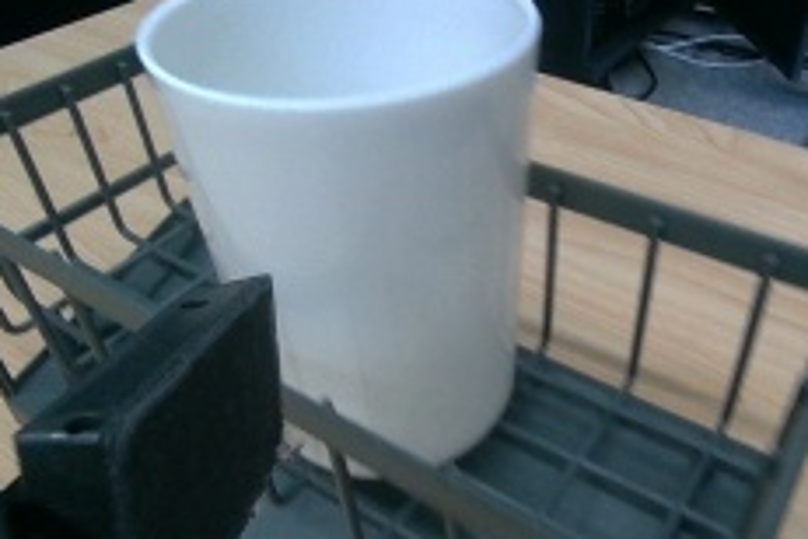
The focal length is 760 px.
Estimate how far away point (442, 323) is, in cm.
15.5
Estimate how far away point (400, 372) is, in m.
0.159
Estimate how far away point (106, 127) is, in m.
0.415
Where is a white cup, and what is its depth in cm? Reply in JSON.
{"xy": [344, 64], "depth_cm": 17.8}
